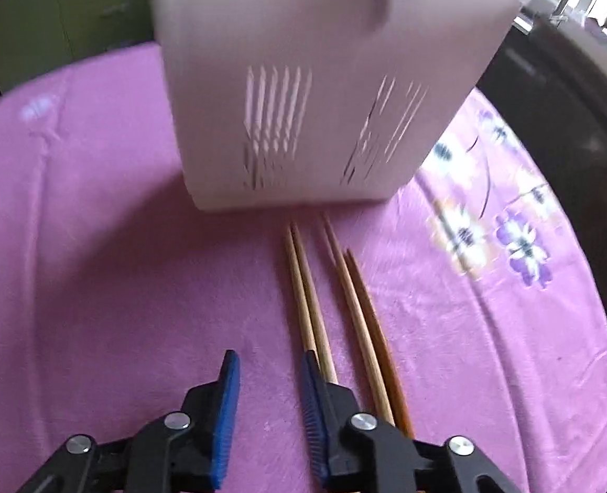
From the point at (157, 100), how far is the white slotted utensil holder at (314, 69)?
177 mm

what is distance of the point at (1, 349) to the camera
116 mm

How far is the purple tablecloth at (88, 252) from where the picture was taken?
156 mm

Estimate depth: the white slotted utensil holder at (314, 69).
108 mm

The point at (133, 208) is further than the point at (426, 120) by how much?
32 mm

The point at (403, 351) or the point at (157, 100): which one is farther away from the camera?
the point at (157, 100)

